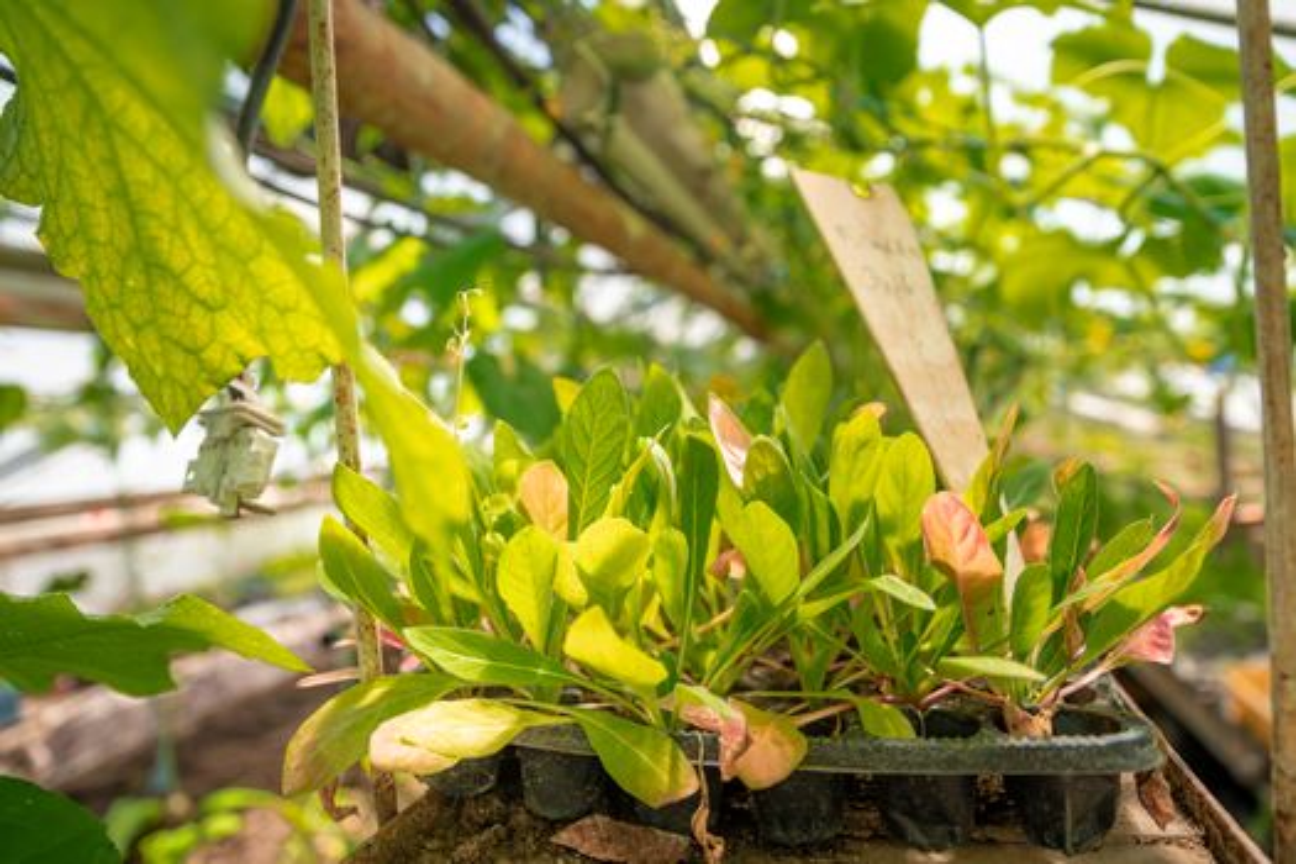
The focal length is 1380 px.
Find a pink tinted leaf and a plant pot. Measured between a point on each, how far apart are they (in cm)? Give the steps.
Pink tinted leaf: at (959, 546), depth: about 53.5 cm
Plant pot: at (931, 793), depth: about 55.3 cm
Gap in the image plane: about 10.0 cm
Depth gap = 55.3 - 53.5 = 1.8 cm
Straight-line distance = sqrt(gap in the image plane^2 + depth gap^2) = sqrt(10.0^2 + 1.8^2) = 10.2 cm
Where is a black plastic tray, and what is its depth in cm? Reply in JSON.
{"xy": [936, 751], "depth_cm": 53.1}
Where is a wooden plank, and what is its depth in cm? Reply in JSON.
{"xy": [899, 314], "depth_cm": 67.5}
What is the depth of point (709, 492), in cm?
56.6
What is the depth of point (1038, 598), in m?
0.549
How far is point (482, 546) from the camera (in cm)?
58.9
